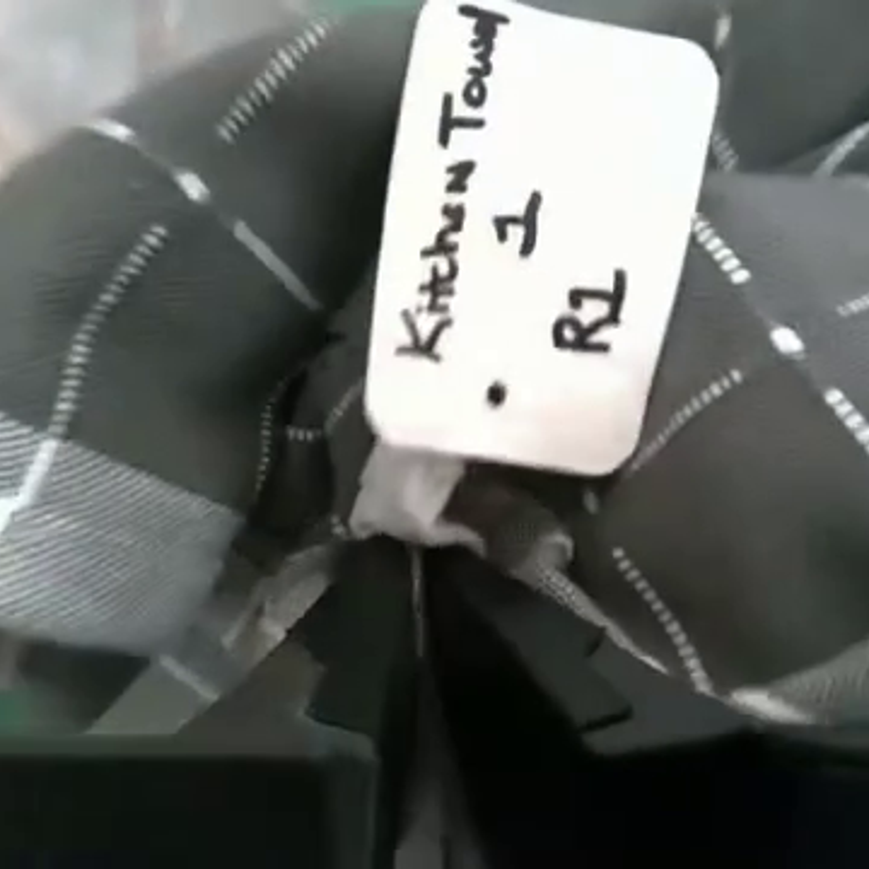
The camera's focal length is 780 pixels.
Input: Is the white paper tag at (537, 242) at a distance of less than 20 millimetres from the tips of the gripper fingers? True or false?
Output: False
Input: Give the two-axis move, ignoring depth, that centers the gripper on the dark grey checked towel at (56, 363). Answer in millimeters. Don't use digits.
Output: Left by forty-four millimetres, then up by thirty-three millimetres
